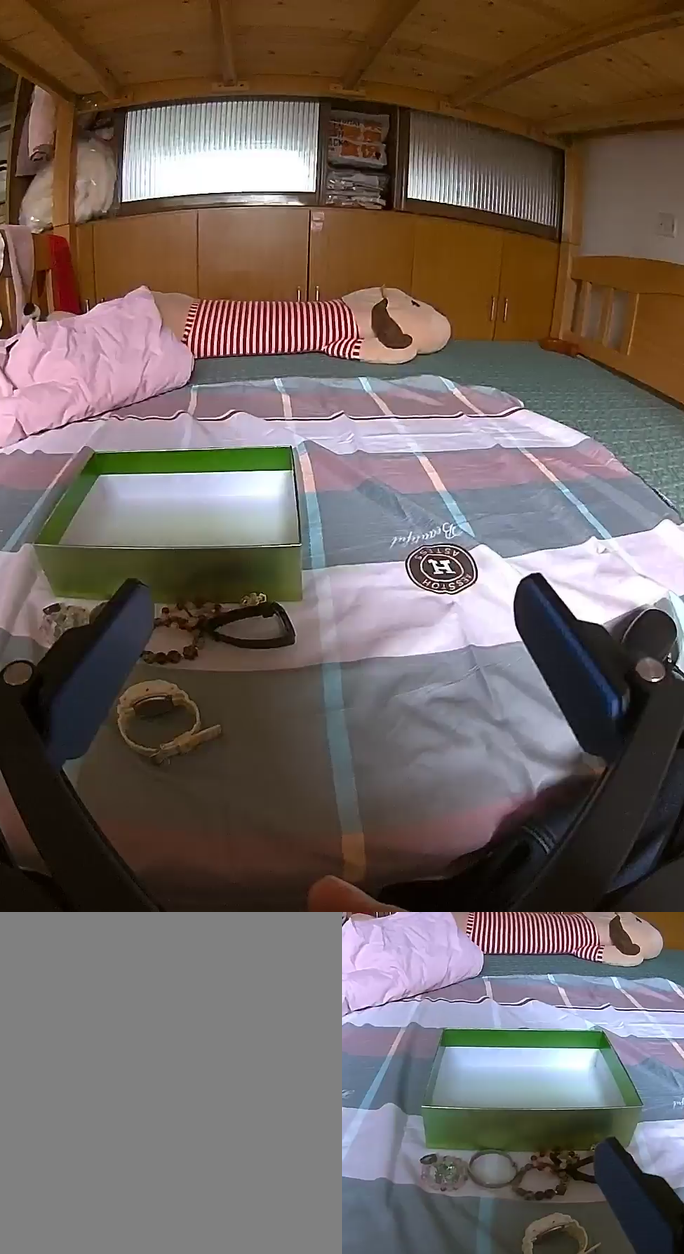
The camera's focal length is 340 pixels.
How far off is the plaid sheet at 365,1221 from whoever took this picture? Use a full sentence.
Along the camera's viewing axis, the plaid sheet at 365,1221 is 32.4 cm out.

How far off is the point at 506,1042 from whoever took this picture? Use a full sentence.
Along the camera's viewing axis, the point at 506,1042 is 56.5 cm out.

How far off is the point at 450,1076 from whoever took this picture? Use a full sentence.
Along the camera's viewing axis, the point at 450,1076 is 55.9 cm out.

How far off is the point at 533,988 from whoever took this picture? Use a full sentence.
Along the camera's viewing axis, the point at 533,988 is 91.1 cm out.

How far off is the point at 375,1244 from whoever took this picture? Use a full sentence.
Along the camera's viewing axis, the point at 375,1244 is 30.4 cm out.

